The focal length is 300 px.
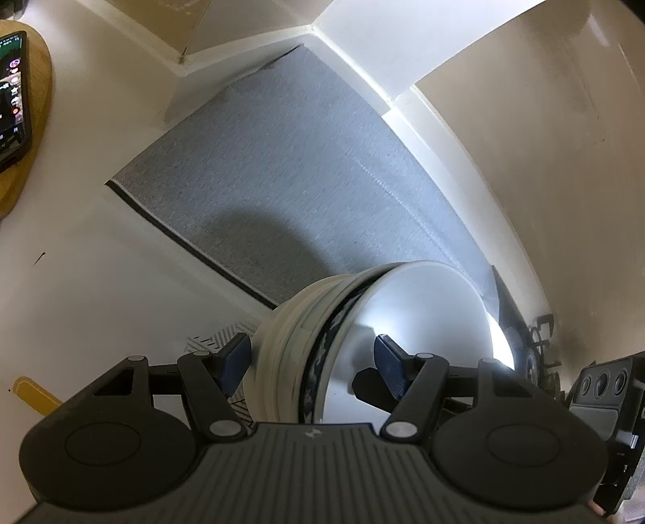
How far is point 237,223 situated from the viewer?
0.715 feet

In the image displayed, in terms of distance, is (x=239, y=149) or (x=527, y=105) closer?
(x=239, y=149)

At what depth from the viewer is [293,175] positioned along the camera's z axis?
0.868 feet

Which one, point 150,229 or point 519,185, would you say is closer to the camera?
point 150,229

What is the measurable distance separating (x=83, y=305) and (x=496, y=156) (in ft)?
2.054

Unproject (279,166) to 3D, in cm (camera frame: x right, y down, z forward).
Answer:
(-3.3, -9.3, 25.8)

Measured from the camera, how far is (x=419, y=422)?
0.204 feet

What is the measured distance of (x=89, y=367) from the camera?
13.0 cm

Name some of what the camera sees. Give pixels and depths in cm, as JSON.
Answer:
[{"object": "grey mat", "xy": [282, 181], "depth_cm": 25.6}]

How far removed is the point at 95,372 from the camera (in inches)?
5.17

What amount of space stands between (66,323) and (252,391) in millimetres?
117

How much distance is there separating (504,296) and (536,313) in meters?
0.286

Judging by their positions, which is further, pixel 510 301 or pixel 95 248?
pixel 510 301

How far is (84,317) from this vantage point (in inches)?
5.35

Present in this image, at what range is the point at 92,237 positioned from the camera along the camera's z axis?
0.150 meters

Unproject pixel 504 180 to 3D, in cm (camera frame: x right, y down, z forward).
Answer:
(37.2, -17.8, 49.5)

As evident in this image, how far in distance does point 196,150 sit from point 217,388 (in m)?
0.192

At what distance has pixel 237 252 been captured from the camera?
8.36 inches
